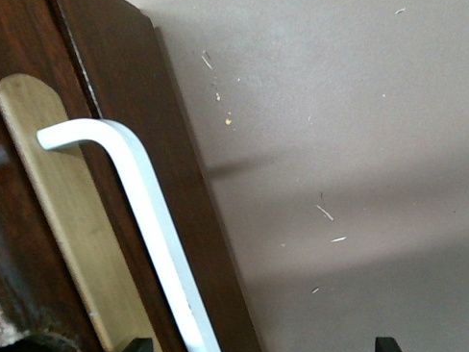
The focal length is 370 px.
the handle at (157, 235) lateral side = left
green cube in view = No.
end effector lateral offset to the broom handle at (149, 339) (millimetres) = No broom handle in this image.
